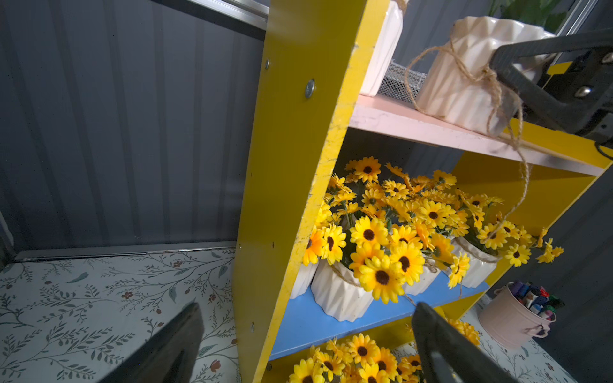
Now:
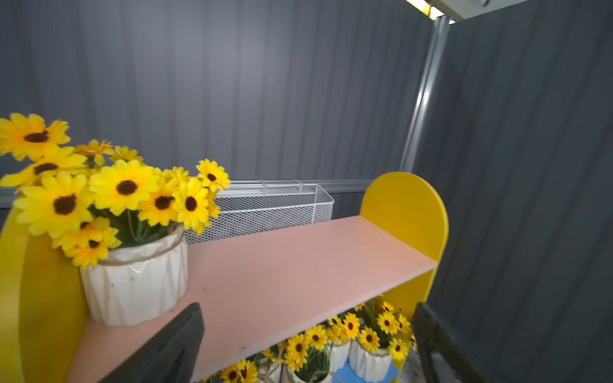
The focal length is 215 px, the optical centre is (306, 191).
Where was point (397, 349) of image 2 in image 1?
[516, 255]
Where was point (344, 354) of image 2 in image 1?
hidden
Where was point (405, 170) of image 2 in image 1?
hidden
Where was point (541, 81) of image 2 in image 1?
out of view
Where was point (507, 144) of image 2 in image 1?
out of view
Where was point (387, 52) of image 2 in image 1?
out of view
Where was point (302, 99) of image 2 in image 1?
out of view
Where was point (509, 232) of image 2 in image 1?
out of view
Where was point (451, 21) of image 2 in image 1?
out of view
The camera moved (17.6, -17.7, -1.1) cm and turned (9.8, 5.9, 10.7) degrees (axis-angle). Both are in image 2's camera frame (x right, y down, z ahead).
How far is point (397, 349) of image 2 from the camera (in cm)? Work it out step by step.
Match in image 1: (516, 255)
Lens distortion: small, but non-square pixels can throw off triangulation
Depth by eye: about 40.8 cm
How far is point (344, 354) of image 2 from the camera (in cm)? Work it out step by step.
Match in image 1: hidden, so can't triangulate
Depth by eye: about 45.0 cm
